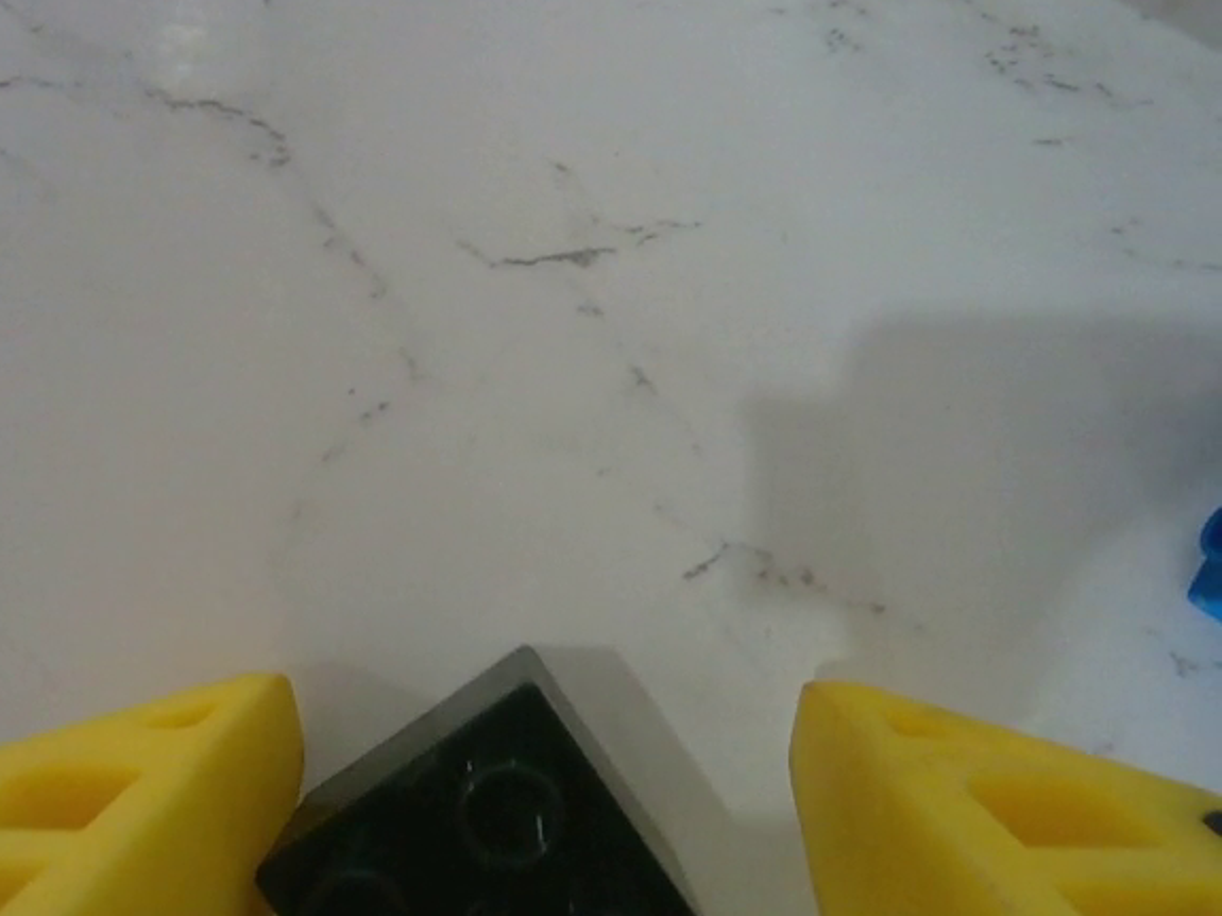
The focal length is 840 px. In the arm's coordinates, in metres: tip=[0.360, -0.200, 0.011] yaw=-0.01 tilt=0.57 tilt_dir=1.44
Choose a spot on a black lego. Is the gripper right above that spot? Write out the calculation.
Black lego: pixel (487, 838)
Spot straight below the gripper: (547, 721)
Gap right in the image ≈ -0.006 m
Gap up in the image ≈ -0.006 m
Image right, in the arm's axes = (cos(yaw), sin(yaw)) = (cos(-0.01), sin(-0.01)) = (1.000, -0.010)
Image up, in the arm's axes = (-sin(yaw), cos(yaw)) = (0.010, 1.000)
Move = gap right × image right + gap up × image up = -0.006 × (1.000, -0.010) + (-0.006) × (0.010, 1.000) = (-0.006, -0.006) m
Goal = tip + move = (0.360, -0.200) + (-0.006, -0.006) = (0.354, -0.206) m
Length of the move = √((-0.006)² + (-0.006)²) = 0.008 m
Lined up (within 0.02 m)? 0.008 < 0.02, so yes
